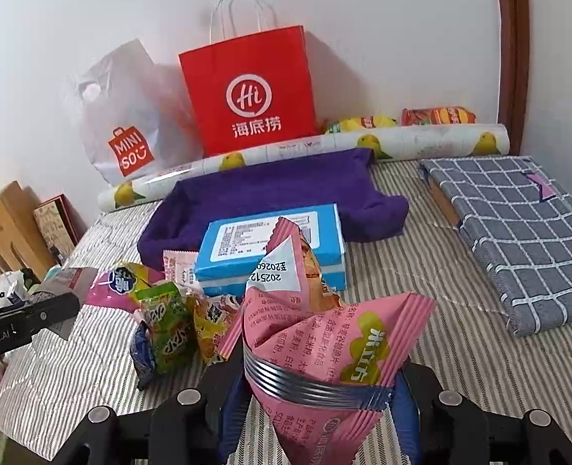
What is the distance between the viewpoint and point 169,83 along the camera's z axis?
587 millimetres

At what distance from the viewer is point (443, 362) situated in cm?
23.1

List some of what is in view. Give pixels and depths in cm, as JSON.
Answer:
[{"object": "yellow bag", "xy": [210, 324], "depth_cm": 26.6}, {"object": "green bag", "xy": [164, 324], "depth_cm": 26.6}, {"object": "folded grey checked cloth", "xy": [532, 238], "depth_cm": 29.2}, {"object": "dark blue bag", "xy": [143, 352], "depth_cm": 26.3}, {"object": "pink snack packet", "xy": [329, 359], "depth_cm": 8.0}]

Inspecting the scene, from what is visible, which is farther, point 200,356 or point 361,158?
point 361,158

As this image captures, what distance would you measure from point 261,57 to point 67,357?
557 millimetres

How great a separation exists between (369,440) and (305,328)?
181 mm

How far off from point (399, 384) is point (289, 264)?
0.062 m

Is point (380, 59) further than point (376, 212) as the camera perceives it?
Yes

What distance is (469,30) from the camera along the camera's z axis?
502mm

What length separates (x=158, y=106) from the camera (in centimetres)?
54.3

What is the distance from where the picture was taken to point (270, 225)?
345 millimetres

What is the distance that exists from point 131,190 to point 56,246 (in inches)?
21.71

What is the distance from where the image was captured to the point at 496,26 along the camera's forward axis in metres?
0.479

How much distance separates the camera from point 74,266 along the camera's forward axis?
0.493 meters

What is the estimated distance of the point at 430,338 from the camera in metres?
0.253

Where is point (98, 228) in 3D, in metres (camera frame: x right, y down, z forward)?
(-0.409, -0.016, 0.588)

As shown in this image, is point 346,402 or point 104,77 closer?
point 346,402

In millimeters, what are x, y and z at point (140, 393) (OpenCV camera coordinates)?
(-154, 159, 262)
